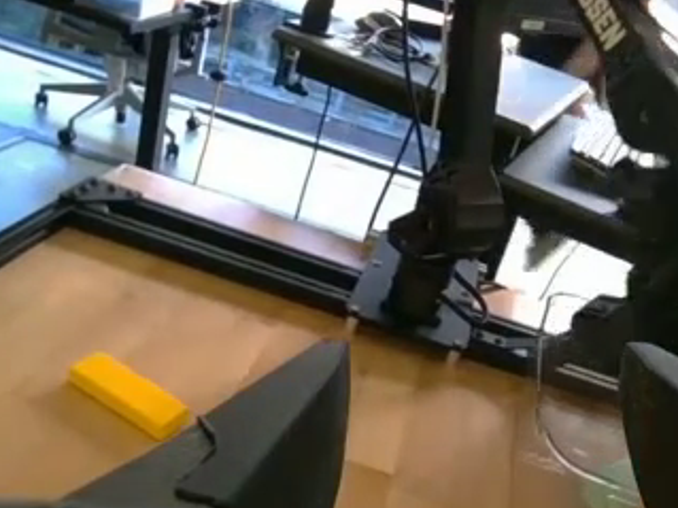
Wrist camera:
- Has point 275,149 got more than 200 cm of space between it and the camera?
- Yes.
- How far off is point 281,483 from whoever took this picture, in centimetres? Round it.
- About 7 cm.
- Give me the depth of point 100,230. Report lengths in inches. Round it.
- About 29 in.
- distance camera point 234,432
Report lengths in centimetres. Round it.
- About 7 cm.
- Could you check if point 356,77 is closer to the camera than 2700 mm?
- Yes.
